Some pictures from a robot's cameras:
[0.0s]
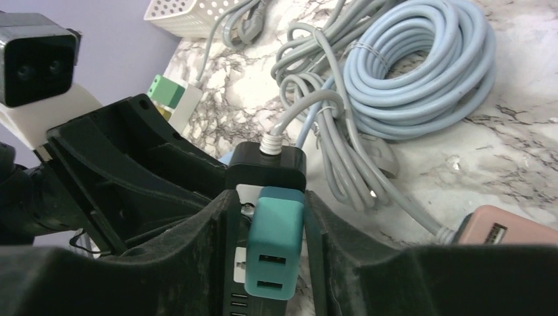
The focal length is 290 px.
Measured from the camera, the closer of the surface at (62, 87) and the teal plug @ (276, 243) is the teal plug @ (276, 243).
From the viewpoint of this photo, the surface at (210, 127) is 454 mm away.
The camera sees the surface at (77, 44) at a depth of 174 mm.
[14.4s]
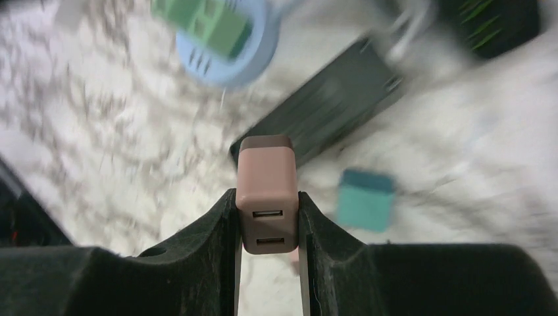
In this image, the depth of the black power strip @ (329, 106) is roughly 226 mm.
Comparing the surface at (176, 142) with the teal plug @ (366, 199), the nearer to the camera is the teal plug @ (366, 199).
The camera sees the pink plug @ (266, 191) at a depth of 119 mm.
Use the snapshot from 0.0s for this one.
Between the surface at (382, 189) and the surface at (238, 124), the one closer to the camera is the surface at (382, 189).
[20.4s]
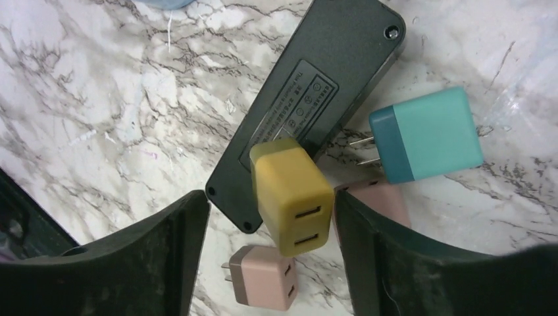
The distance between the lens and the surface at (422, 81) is 159 mm.
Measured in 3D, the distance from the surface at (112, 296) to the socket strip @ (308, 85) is 123 mm.
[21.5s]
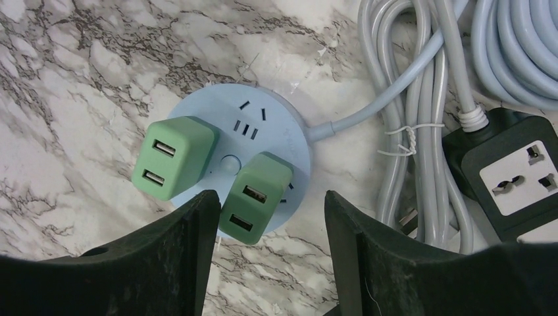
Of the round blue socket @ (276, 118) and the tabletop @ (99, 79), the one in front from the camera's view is the round blue socket.
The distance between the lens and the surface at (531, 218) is 163 mm.
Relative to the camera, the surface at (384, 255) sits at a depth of 65 mm.
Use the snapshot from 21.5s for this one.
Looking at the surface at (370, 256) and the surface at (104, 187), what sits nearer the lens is the surface at (370, 256).
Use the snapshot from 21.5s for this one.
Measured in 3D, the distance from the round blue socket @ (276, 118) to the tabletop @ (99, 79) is 155 mm.
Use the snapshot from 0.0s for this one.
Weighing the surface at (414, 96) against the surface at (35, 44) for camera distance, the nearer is the surface at (35, 44).
